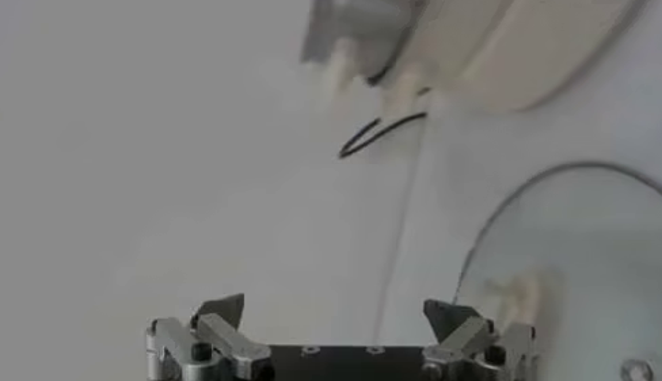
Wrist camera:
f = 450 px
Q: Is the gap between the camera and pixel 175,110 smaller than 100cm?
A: Yes
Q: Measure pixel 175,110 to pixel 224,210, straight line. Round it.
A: Roughly 16cm
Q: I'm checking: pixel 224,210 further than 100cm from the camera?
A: No
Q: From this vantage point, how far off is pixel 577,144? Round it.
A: Roughly 35cm
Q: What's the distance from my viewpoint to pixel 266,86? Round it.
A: Roughly 66cm
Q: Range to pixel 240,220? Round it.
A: Roughly 64cm
